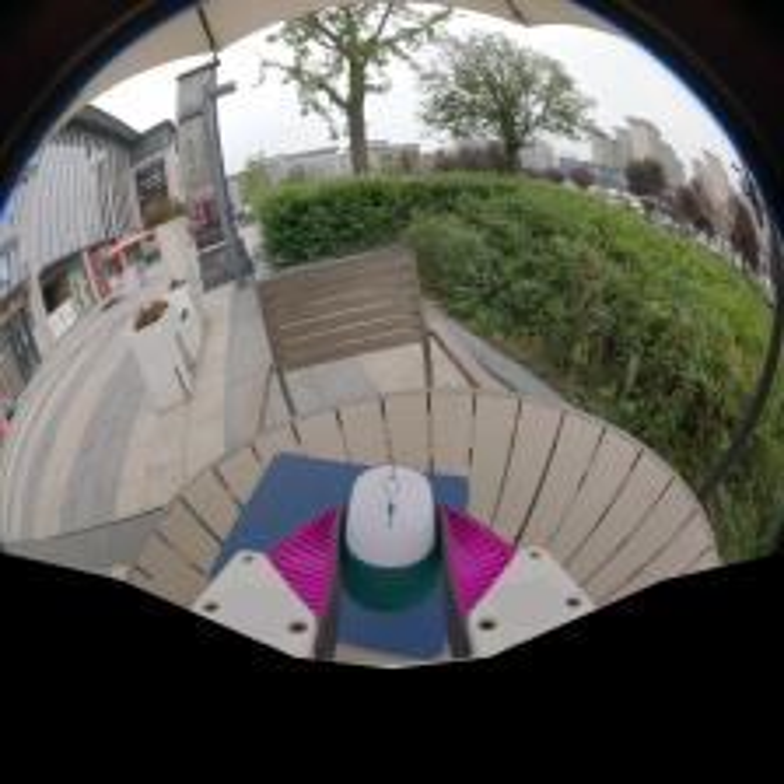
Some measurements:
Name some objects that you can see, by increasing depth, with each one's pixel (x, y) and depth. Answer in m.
1. blue mouse pad: [292, 491]; 0.349 m
2. brown slatted chair: [365, 302]; 0.866 m
3. white planter: [155, 348]; 1.576 m
4. white planter: [190, 327]; 2.272 m
5. white planter: [187, 295]; 2.299 m
6. white planter: [176, 257]; 3.409 m
7. green tree: [257, 180]; 3.726 m

